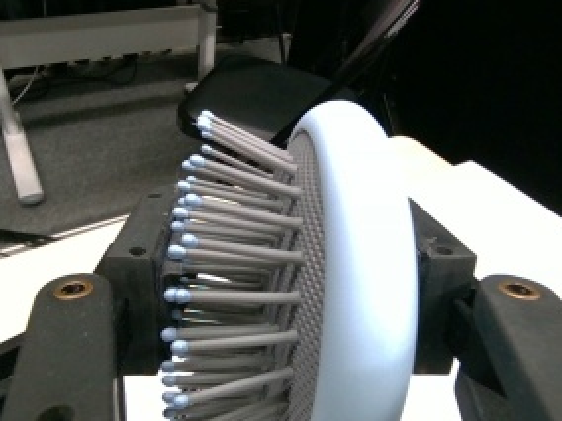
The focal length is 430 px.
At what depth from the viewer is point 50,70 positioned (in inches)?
72.13

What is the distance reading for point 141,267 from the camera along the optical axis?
0.257 feet

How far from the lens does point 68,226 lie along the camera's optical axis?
1.200 m

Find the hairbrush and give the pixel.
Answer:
(351,279)

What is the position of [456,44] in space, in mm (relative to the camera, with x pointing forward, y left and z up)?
(1240, -482, 461)

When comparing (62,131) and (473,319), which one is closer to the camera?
(473,319)

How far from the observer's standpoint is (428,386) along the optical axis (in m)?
0.315

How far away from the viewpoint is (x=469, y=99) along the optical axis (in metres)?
1.229

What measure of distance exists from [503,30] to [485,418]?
124.7cm

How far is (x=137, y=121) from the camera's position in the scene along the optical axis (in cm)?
165.3

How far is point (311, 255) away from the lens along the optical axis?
0.272 feet

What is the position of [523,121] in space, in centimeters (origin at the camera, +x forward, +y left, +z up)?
(110.0, -58.8, 21.7)

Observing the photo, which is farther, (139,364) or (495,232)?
(495,232)

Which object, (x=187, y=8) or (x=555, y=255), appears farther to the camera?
(x=187, y=8)

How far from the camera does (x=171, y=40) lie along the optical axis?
1616mm

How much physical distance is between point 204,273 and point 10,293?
32.5 cm

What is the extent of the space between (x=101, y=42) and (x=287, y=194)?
63.50 inches

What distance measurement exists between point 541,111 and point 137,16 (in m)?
1.271
